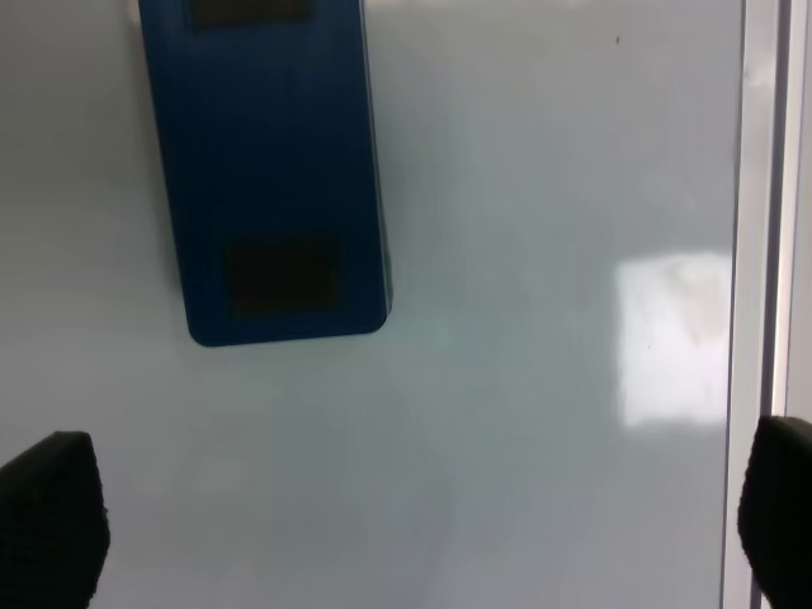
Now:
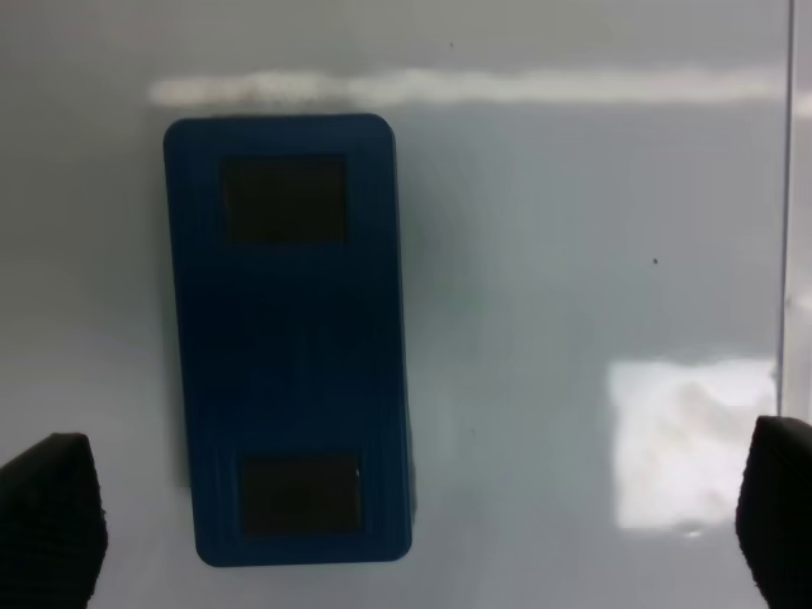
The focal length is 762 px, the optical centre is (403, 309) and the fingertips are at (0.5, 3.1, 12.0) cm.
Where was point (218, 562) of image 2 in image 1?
[210, 341]
